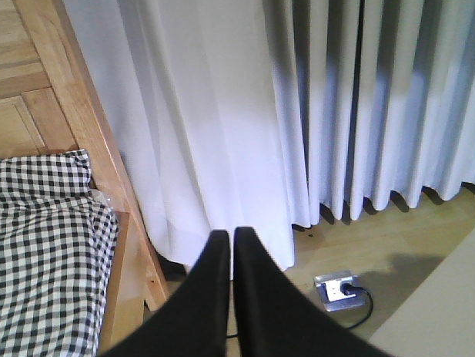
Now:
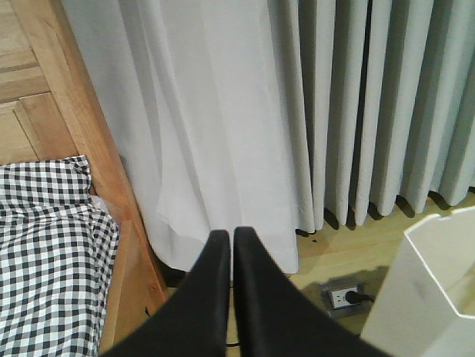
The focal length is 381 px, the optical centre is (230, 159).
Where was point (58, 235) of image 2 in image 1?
[59, 226]
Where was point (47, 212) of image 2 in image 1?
[48, 204]
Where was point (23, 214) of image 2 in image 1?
[25, 206]
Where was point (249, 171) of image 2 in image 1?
[246, 166]
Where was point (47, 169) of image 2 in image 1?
[48, 162]
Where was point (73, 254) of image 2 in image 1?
[74, 244]
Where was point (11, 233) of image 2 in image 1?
[13, 224]
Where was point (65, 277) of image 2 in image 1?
[65, 266]
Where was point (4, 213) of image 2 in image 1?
[6, 206]
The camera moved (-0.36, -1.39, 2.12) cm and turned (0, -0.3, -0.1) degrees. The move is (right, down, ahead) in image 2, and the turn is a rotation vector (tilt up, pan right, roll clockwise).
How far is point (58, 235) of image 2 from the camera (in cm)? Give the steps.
Match in image 1: (59, 226)
Lens distortion: small
Corrected for the turn = (59, 226) rotated by (0, 0.3, 0.1) degrees = (61, 226)
Disparity in y = 226 - 235 = -9 px, too small to triangulate
Estimated depth ≈ 69.5 cm
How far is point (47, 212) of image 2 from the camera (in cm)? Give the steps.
Match in image 1: (48, 204)
Lens distortion: small
Corrected for the turn = (48, 204) rotated by (0, 0.3, 0.1) degrees = (50, 204)
Disparity in y = 204 - 212 = -8 px, too small to triangulate
Estimated depth ≈ 77.5 cm
